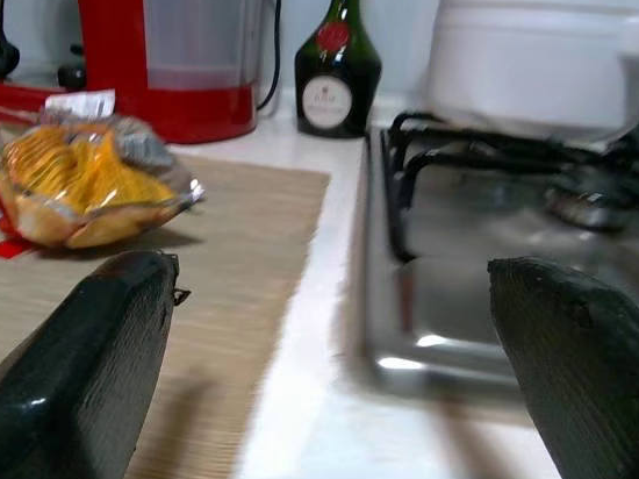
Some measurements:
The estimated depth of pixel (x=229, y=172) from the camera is 0.369m.
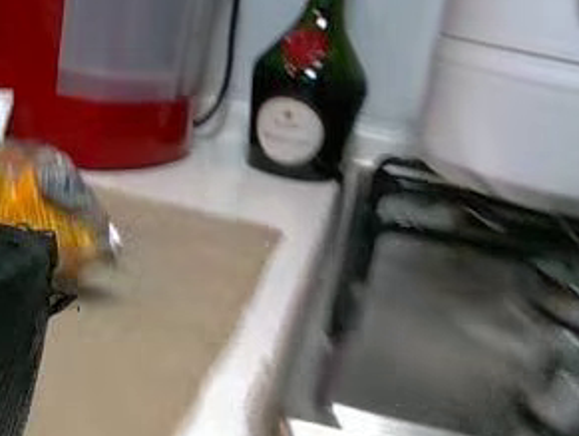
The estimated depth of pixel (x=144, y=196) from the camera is 0.545m.
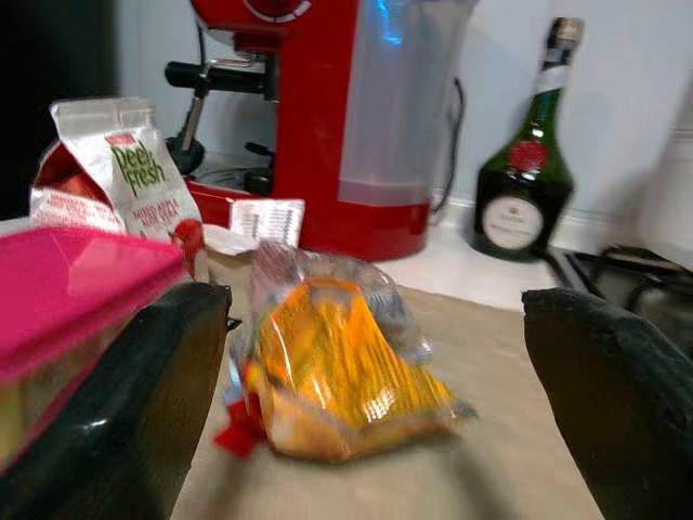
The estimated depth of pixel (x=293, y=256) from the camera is 0.224m.
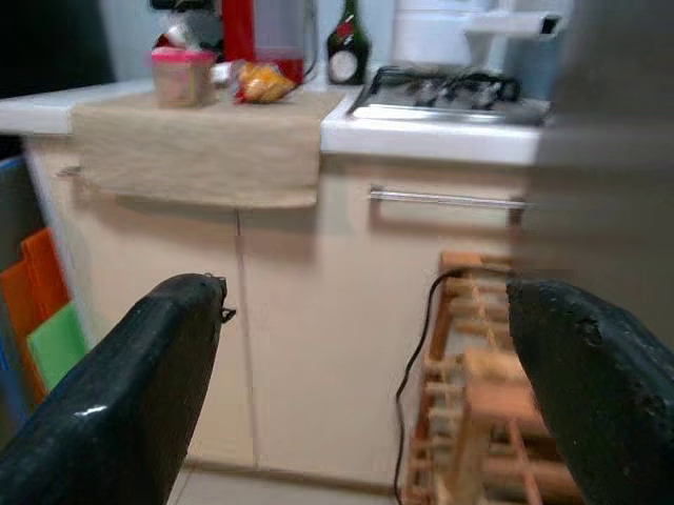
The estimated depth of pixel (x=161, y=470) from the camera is 0.070m.
